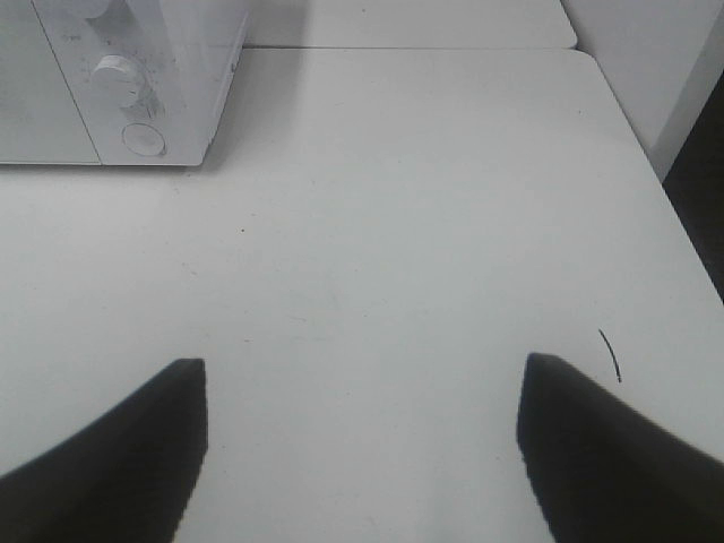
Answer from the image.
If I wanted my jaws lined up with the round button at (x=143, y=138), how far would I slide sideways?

0.181 m left.

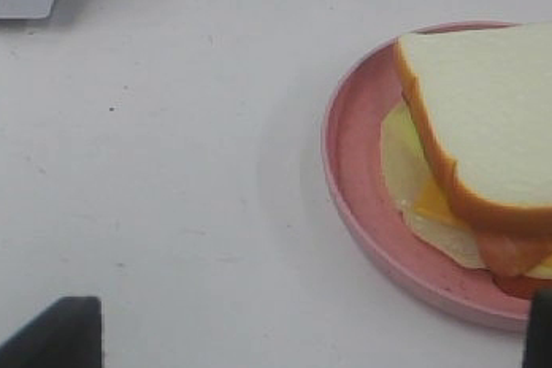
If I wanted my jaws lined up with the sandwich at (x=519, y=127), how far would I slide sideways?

0.112 m right.

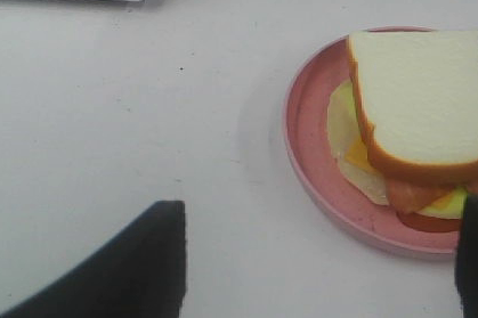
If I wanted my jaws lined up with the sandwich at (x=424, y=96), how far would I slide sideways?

0.077 m right.

